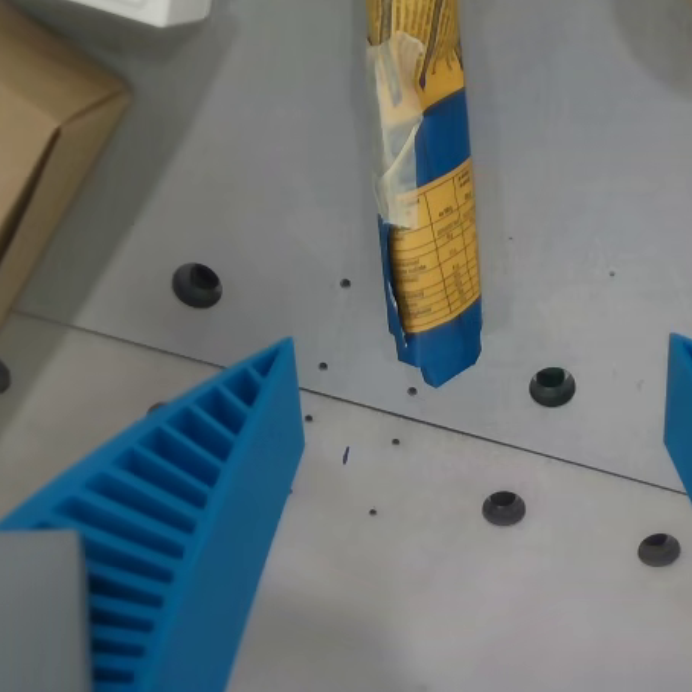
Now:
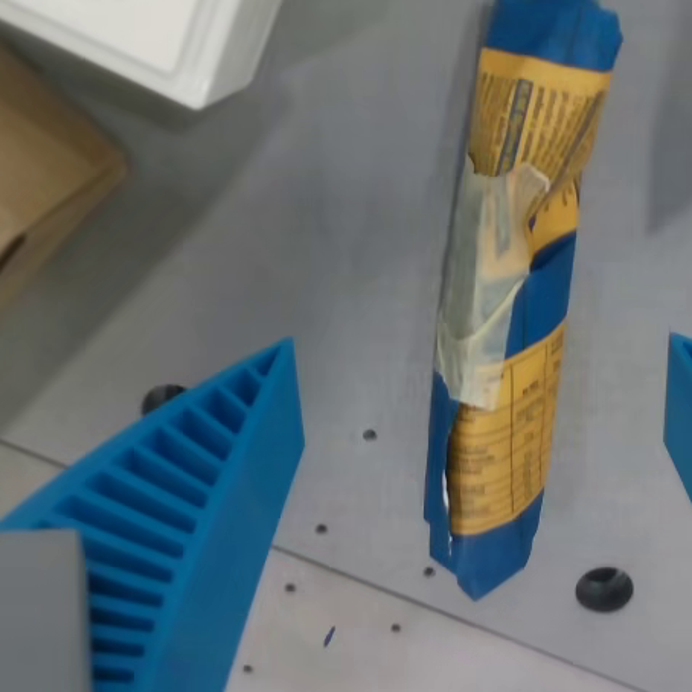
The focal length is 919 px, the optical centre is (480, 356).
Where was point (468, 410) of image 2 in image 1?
[397, 231]
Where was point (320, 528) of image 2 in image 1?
[322, 365]
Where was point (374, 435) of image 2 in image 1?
[348, 282]
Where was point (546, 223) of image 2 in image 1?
[436, 83]
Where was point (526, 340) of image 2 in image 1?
[433, 172]
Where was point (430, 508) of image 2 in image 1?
[391, 321]
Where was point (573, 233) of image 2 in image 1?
[462, 91]
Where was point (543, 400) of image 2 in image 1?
[460, 223]
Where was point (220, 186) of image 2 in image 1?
[199, 100]
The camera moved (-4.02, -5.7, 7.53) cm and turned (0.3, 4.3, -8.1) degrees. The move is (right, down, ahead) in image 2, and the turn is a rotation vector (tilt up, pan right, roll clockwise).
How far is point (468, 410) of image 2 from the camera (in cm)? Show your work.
Match in image 1: (397, 231)
Lens distortion: small
With the camera's turn undone = (397, 231) rotated by (-0.3, -4.3, 8.1) degrees = (346, 219)
Disparity in y = 219 - 410 = -191 px
Pixels from centre = 219 - 356 = -137 px
Depth = (focal length * move down - pixels from centre * move ahead) / disparity = (919 * (-5.7) - (-137) * 7.53) / (-191) = (-5238.3 - (-1031.61)) / (-191) = -4206.69 / (-191) = 22.0 cm
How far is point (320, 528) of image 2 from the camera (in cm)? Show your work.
Match in image 1: (322, 365)
Lens distortion: small
With the camera's turn undone = (322, 365) rotated by (-0.3, -4.3, 8.1) degrees = (250, 342)
Disparity in y = 342 - 528 = -186 px
Pixels from centre = 342 - 356 = -14 px
Depth = (focal length * move down - pixels from centre * move ahead) / disparity = (919 * (-5.7) - (-14) * 7.53) / (-186) = (-5238.3 - (-105.42)) / (-186) = -5132.88 / (-186) = 27.6 cm
